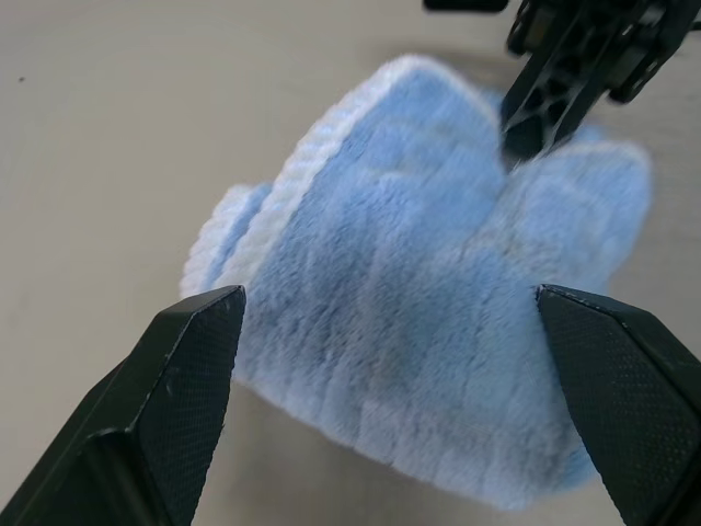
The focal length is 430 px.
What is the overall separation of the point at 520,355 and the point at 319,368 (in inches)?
1.88

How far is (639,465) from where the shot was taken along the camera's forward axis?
2.66 inches

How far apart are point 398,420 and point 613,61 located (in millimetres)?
142

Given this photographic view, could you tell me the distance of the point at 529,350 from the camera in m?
0.097

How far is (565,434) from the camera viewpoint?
9.3 centimetres

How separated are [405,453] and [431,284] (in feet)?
0.134

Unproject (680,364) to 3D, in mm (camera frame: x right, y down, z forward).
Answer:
(50, 15, 64)

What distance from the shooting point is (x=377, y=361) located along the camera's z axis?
0.340ft

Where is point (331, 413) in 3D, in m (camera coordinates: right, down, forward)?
(-0.005, 0.037, 0.108)

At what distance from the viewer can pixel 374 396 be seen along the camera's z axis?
104 mm

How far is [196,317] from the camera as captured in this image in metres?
0.075

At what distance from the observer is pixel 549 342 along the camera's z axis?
3.80 inches

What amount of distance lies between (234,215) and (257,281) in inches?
1.01

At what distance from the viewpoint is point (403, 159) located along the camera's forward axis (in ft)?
0.401

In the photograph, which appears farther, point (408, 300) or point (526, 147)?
point (526, 147)

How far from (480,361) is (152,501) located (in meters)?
0.070

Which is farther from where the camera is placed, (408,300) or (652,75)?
(652,75)

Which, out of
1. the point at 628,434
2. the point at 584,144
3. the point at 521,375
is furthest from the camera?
the point at 584,144

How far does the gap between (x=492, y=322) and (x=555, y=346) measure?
1.4 centimetres

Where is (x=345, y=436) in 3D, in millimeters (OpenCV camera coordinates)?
(-1, 43, 108)

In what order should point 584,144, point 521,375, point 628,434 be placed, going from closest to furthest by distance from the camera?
point 628,434 → point 521,375 → point 584,144

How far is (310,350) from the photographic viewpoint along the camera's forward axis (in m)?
0.108
